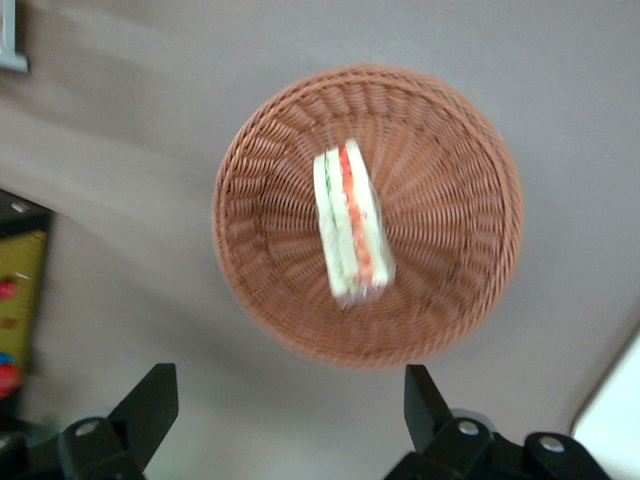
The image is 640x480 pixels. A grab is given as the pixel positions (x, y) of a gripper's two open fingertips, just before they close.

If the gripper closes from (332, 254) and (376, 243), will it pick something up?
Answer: No

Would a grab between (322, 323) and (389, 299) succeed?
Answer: No

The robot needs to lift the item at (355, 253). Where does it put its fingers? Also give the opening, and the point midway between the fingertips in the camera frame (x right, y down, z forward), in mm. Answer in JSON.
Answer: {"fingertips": [[305, 258], [405, 238]], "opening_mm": 86, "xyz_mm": [27, 3, 328]}

